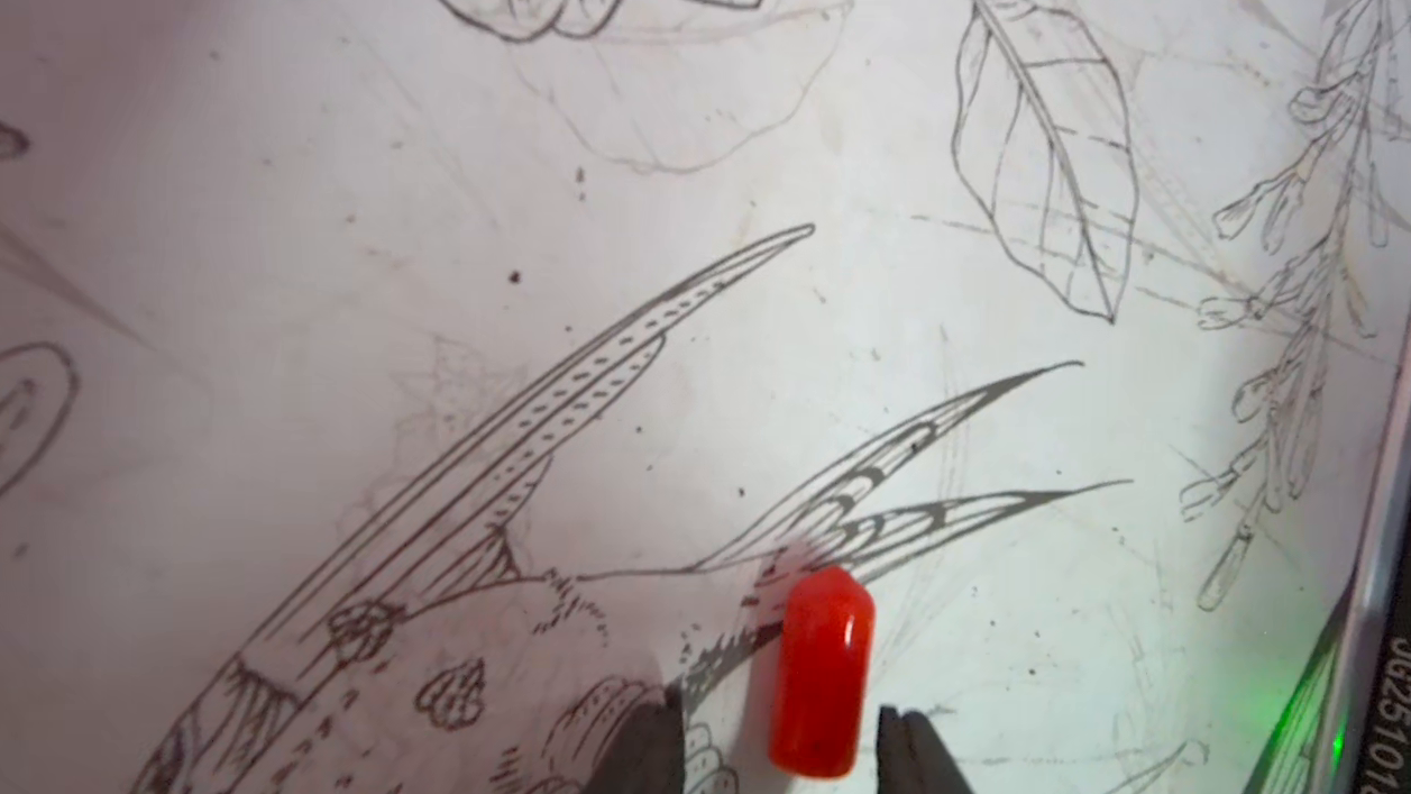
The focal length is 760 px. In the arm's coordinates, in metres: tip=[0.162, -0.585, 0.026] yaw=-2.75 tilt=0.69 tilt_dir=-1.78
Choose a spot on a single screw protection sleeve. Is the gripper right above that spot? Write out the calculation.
Single screw protection sleeve: at (821, 671)
Spot straight below the gripper: (772, 741)
Gap right in the picture ≈ 0.006 m
Gap up in the picture ≈ 0.008 m
Picture right, in the arm's axes = (cos(yaw), sin(yaw)) = (cos(-2.75), sin(-2.75)) = (-0.924, -0.382)
Picture up, in the arm's axes = (-sin(yaw), cos(yaw)) = (0.382, -0.924)
Move = gap right × picture right + gap up × picture up = 0.006 × (-0.924, -0.382) + 0.008 × (0.382, -0.924) = (-0.002, -0.010) m
New position = tip + move = (0.162, -0.585) + (-0.002, -0.010) = (0.160, -0.595) m
Length of the move = √((-0.002)² + (-0.010)²) = 0.010 m
Lined up (within 0.02 m)? 0.010 < 0.02, so yes
